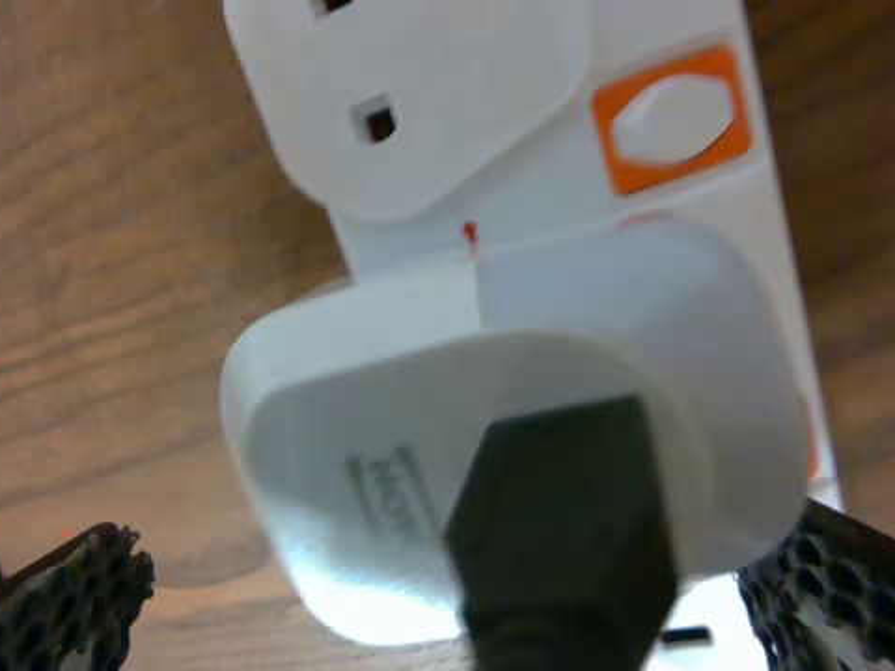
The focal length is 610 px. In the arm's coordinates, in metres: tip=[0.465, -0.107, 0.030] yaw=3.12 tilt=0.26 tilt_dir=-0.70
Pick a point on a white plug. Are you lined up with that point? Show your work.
White plug: pixel (364, 465)
Going straight down, the gripper lands at: (412, 555)
Error right in the picture ≈ -0.002 m
Error up in the picture ≈ 0.025 m
Picture right, in the arm's axes = (cos(yaw), sin(yaw)) = (cos(3.12), sin(3.12)) = (-1.000, 0.022)
Picture up, in the arm's axes = (-sin(yaw), cos(yaw)) = (-0.022, -1.000)
Move = error right · picture right + error up · picture up = -0.002 · (-1.000, 0.022) + 0.025 · (-0.022, -1.000) = (0.001, -0.025) m
New position = tip + move = (0.465, -0.107) + (0.001, -0.025) = (0.466, -0.132) m
Distance to move = √(0.001² + (-0.025)²) = 0.025 m
Lined up (within 0.02 m)? 0.025 ≥ 0.02, so no
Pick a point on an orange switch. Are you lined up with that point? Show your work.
Orange switch: pixel (672, 122)
Going straight down, the gripper lands at: (412, 555)
Error right in the picture ≈ 0.034 m
Error up in the picture ≈ 0.065 m
Picture right, in the arm's axes = (cos(yaw), sin(yaw)) = (cos(3.12), sin(3.12)) = (-1.000, 0.022)
Picture up, in the arm's axes = (-sin(yaw), cos(yaw)) = (-0.022, -1.000)
Move = error right · picture right + error up · picture up = 0.034 · (-1.000, 0.022) + 0.065 · (-0.022, -1.000) = (-0.035, -0.064) m
New position = tip + move = (0.465, -0.107) + (-0.035, -0.064) = (0.430, -0.171) m
Distance to move = √((-0.035)² + (-0.064)²) = 0.073 m
Lined up (within 0.02 m)? 0.073 ≥ 0.02, so no
